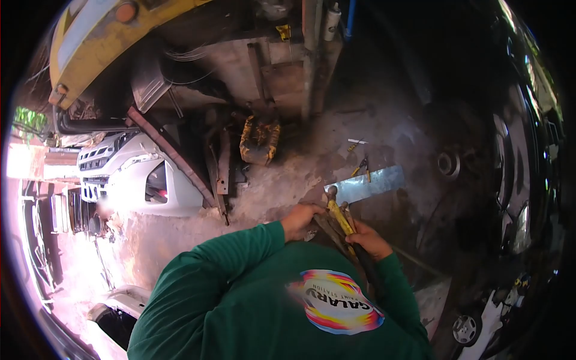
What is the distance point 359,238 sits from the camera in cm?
45.6

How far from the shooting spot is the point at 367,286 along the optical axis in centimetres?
38.8

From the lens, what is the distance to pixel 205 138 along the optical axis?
4.270ft

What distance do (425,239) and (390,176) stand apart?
30.13 inches

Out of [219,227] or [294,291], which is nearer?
[294,291]

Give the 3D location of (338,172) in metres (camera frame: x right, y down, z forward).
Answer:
(0.396, -0.081, 1.460)

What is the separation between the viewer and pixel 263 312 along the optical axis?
0.175 metres

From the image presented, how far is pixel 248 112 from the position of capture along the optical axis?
1.367m

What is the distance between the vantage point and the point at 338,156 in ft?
4.833

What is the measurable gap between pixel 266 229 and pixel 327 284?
0.190m

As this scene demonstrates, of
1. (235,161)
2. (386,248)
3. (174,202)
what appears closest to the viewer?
(386,248)

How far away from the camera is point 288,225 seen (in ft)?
1.449

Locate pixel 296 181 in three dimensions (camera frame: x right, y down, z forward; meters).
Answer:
(0.050, -0.006, 1.459)

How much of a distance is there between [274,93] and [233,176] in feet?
2.349

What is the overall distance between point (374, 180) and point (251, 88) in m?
1.200

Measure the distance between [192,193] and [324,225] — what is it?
3.492 ft

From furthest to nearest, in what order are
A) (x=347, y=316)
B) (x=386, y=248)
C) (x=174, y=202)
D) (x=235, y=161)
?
(x=235, y=161), (x=174, y=202), (x=386, y=248), (x=347, y=316)

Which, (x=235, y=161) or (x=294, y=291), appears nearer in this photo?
(x=294, y=291)

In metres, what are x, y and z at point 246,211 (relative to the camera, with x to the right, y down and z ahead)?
(-0.350, 0.234, 1.465)

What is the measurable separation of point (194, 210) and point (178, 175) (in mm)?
348

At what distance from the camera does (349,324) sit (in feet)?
0.636

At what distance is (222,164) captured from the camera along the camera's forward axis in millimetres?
1260

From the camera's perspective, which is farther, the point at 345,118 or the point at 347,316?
the point at 345,118
